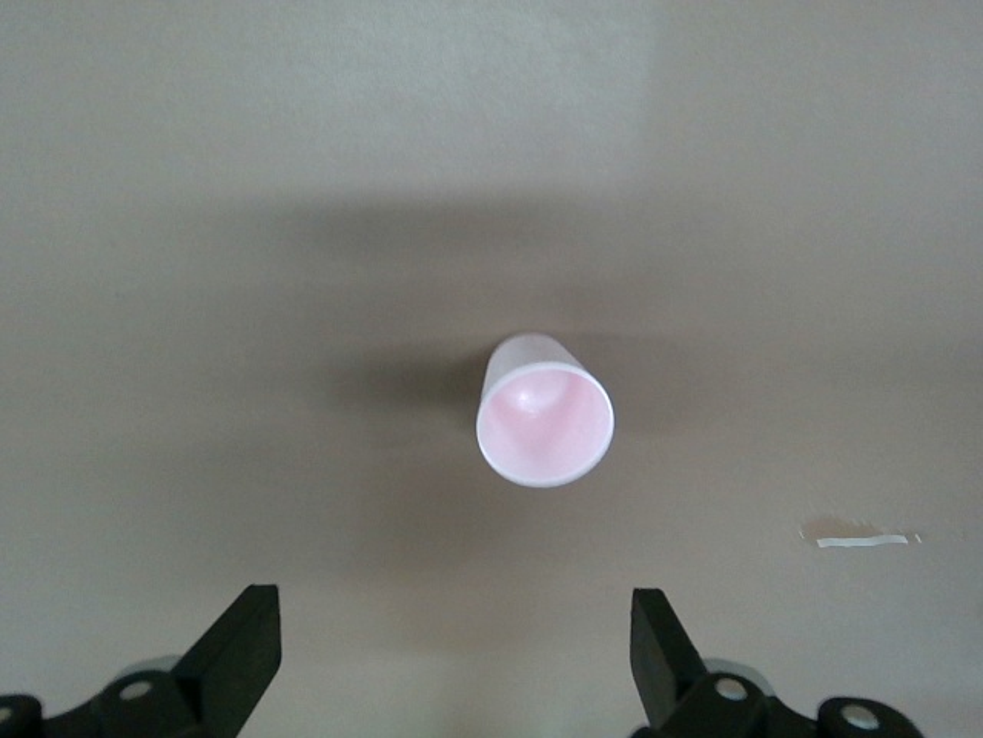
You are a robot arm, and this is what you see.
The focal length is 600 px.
In the tool frame, the cup is offset from the fingertips by 3.5cm to the right, 2.2cm up and 24.6cm forward.
